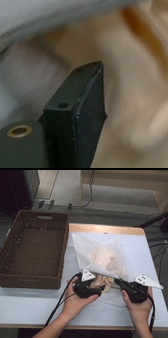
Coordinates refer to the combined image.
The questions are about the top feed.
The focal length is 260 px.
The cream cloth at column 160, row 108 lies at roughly 142 millimeters from the camera.
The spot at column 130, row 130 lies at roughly 141 millimeters from the camera.
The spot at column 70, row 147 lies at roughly 75 millimeters from the camera.
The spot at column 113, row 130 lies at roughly 146 millimeters from the camera.
